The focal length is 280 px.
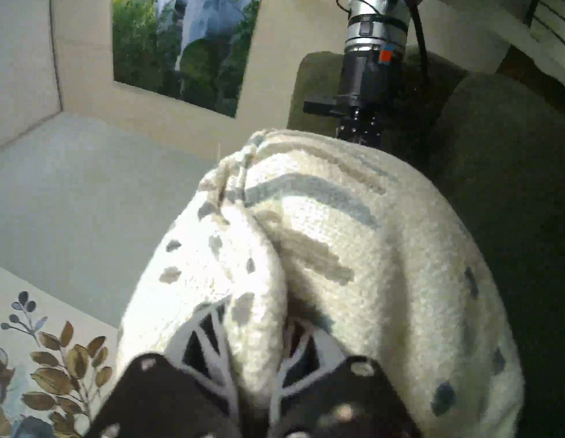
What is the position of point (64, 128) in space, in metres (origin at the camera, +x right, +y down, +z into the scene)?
(-1.409, -0.610, 1.600)

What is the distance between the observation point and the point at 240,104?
155.6 cm

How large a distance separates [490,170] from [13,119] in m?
2.195

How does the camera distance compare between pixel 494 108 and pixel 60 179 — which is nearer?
pixel 494 108

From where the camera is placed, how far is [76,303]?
2.993 ft

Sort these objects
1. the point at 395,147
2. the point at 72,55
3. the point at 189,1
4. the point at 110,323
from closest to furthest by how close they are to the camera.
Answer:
the point at 395,147, the point at 110,323, the point at 189,1, the point at 72,55

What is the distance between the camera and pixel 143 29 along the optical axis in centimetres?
134.1

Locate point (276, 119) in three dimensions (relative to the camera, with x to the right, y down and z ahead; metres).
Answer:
(-0.024, -0.560, 1.578)

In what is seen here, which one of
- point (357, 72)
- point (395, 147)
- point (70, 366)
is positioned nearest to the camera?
point (357, 72)

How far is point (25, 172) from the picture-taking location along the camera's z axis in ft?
4.085

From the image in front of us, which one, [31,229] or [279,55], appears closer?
[31,229]

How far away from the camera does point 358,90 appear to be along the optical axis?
32.8cm

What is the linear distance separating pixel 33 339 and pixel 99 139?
51.24 inches

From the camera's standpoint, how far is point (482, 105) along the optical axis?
0.387 m

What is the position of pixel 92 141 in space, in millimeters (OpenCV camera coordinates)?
(-1171, -495, 1585)

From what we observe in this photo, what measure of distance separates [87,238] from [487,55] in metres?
1.991

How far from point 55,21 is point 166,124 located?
3.204 ft

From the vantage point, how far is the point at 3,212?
1037 mm

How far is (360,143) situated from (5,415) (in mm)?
1172

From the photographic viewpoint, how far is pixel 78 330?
0.840 metres

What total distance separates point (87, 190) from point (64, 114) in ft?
2.907

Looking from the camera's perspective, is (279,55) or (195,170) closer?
(279,55)

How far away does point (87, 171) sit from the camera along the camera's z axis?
1.397 meters
